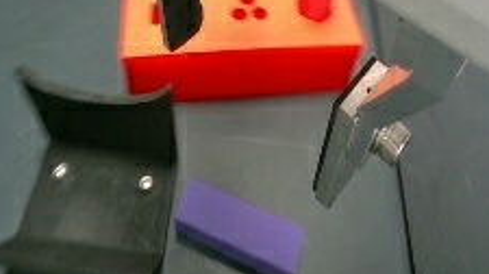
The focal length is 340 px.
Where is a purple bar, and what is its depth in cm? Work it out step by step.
Location: (266, 242)
Edges: (181, 201), (296, 258)
Apparent size = sqrt((296 - 181)^2 + (258 - 201)^2) = 128 px
Actual size ≈ 9.7 cm
Depth = focal length * actual size / apparent size = 340 * 9.7 / 128 = 25.8 cm
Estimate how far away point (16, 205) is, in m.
0.289
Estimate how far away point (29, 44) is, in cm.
37.1
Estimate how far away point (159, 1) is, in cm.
16.7
